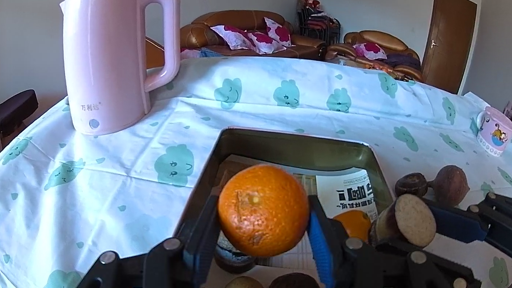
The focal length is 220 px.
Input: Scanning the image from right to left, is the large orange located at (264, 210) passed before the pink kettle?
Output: yes
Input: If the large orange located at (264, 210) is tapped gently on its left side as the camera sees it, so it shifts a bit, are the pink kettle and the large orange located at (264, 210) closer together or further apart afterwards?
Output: further apart
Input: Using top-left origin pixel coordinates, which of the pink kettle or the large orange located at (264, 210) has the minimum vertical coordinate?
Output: the pink kettle
